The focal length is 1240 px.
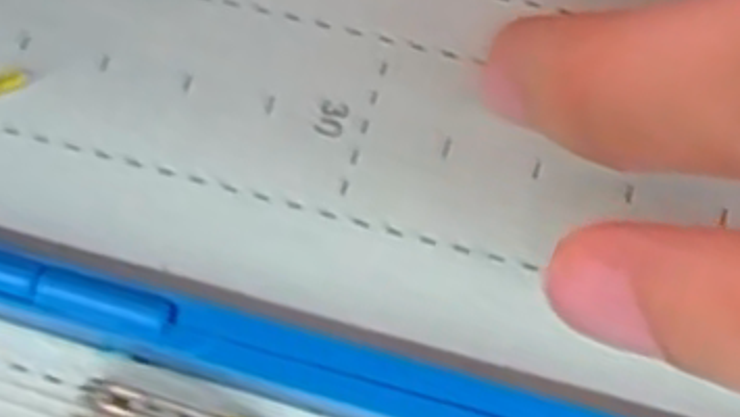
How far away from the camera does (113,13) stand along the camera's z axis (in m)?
0.14

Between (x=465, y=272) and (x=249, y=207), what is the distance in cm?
2.4

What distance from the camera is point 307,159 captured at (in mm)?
135

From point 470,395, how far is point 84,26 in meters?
0.06

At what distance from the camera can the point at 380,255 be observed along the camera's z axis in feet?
0.43

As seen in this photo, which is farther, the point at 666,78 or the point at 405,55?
the point at 405,55

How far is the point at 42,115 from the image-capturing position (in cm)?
13.9

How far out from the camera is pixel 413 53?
13.9 cm

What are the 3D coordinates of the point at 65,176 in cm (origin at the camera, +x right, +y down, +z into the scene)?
(-3.4, -0.4, 13.6)

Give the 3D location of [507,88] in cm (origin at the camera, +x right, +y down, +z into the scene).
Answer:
(1.4, -1.2, 12.1)

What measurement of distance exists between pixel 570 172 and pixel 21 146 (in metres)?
0.06

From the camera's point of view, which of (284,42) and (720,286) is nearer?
(720,286)

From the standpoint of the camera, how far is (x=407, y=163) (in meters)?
0.13

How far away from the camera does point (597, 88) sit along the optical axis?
10.5 cm

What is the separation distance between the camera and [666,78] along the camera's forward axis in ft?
0.32

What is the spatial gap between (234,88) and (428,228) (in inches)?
1.08

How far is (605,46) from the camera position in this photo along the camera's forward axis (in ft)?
0.34

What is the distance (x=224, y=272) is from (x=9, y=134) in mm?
30

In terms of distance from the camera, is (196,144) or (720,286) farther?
(196,144)

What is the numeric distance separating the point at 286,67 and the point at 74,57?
2.5 centimetres

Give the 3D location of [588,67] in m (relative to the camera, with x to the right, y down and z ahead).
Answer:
(0.019, -0.012, 0.107)
